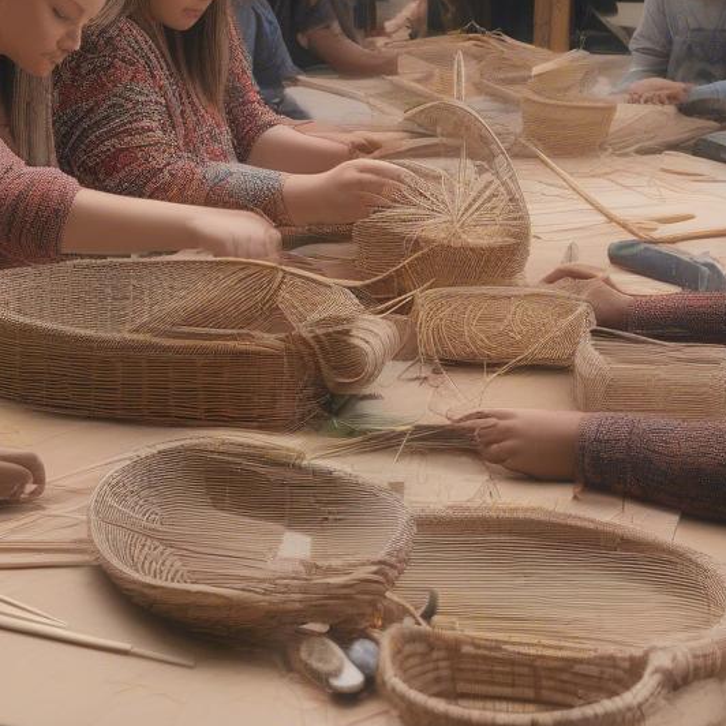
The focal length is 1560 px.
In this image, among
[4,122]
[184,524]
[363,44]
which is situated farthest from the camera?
[363,44]

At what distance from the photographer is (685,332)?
2.03 meters

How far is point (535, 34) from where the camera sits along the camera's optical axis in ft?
20.5

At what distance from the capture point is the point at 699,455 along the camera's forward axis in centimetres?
148

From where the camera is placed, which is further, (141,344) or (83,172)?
(83,172)

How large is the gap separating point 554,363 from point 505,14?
483cm

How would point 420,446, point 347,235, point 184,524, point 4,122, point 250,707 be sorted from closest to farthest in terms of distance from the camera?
point 250,707, point 184,524, point 420,446, point 4,122, point 347,235

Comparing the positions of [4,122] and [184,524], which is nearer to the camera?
[184,524]

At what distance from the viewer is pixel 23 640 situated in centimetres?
121

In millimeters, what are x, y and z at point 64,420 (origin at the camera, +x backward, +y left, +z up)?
(-1685, 324, -64)

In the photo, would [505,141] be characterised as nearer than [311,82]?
Yes

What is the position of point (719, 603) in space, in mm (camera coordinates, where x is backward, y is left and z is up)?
(-1286, -281, -189)

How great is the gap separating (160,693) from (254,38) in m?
2.94

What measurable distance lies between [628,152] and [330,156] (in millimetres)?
779

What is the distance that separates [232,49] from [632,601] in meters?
1.79

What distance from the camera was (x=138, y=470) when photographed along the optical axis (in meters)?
1.42

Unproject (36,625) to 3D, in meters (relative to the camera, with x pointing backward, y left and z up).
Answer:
(-1.22, 0.25, -0.20)

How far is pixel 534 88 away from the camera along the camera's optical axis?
3532mm

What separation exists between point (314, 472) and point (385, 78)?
282cm

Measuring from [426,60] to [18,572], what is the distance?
308 cm

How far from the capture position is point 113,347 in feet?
5.42

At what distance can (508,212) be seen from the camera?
228cm

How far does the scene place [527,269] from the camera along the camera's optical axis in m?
2.40
